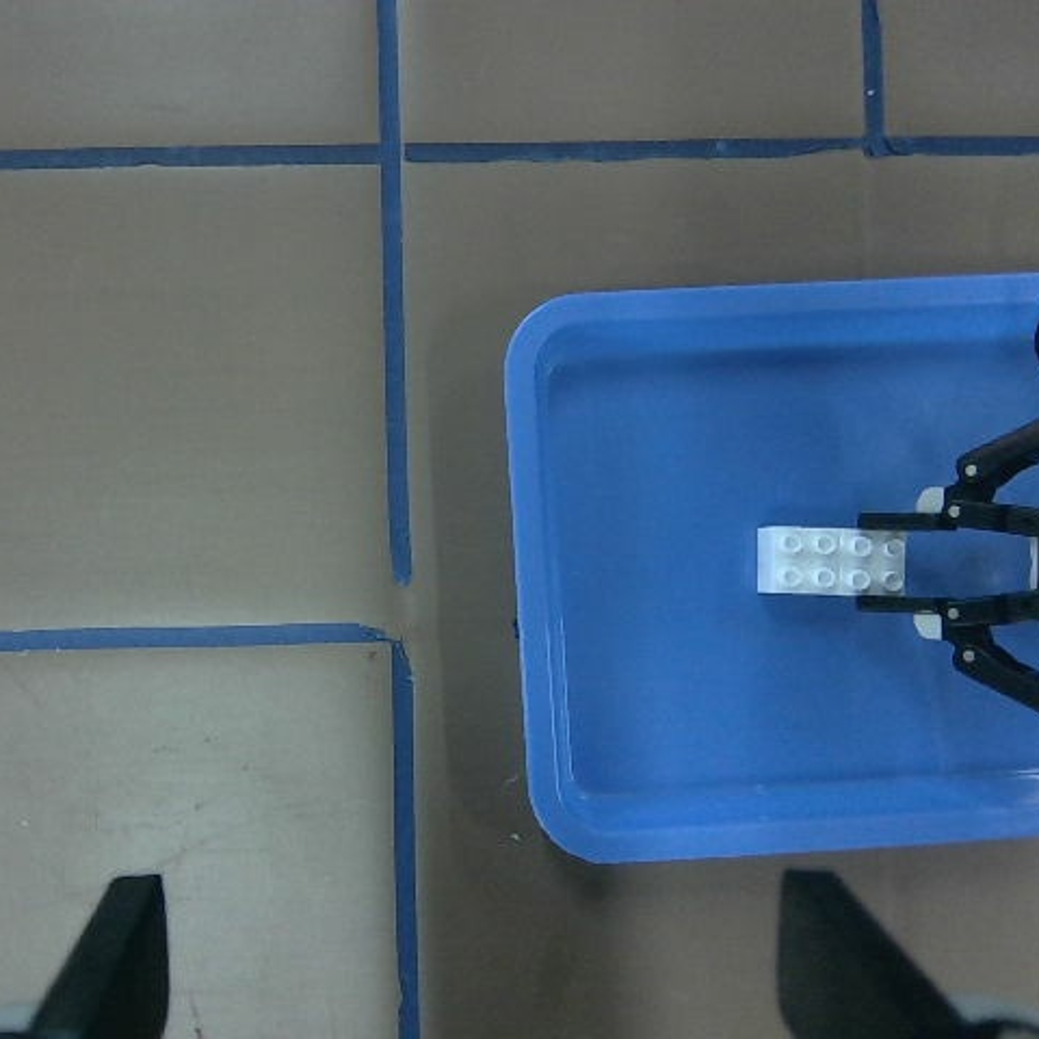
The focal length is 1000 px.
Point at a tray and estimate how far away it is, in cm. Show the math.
Location: (708, 719)
Opposite edges: (784, 286), (807, 849)
Size in the image = sqrt((807 - 784)^2 + (849 - 286)^2) = 563 px
Real size: about 26.3 cm
Distance = focal length * real size / size in the image = 1000 * 26.3 / 563 = 46.7 cm
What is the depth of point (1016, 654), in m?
0.497
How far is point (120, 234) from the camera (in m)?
0.503
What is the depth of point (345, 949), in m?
0.490
